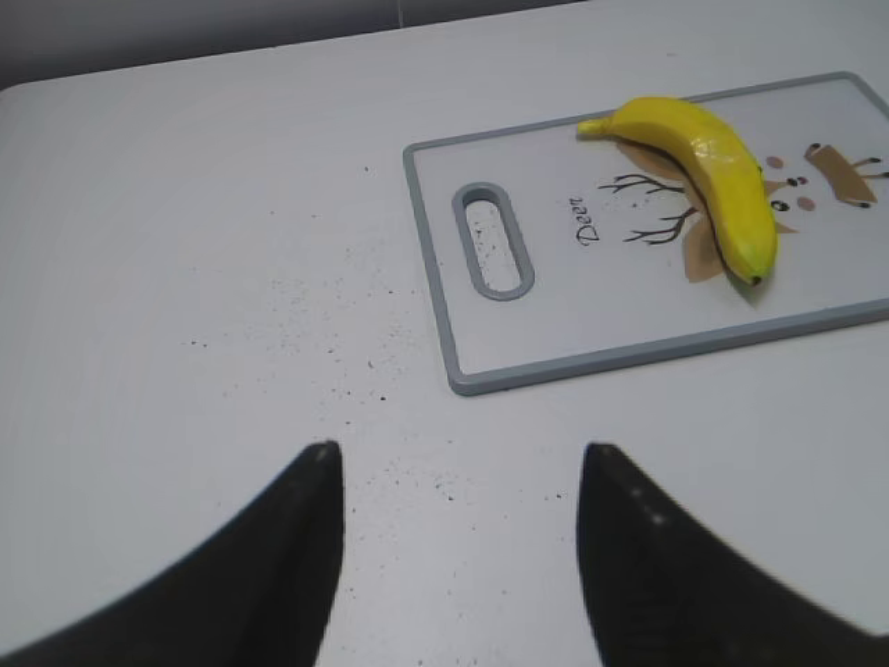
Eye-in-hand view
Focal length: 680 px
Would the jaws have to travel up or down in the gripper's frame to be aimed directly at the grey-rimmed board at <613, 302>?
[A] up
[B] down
B
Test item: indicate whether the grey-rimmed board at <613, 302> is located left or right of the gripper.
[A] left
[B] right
B
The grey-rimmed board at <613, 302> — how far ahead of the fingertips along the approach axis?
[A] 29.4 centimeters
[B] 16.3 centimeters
A
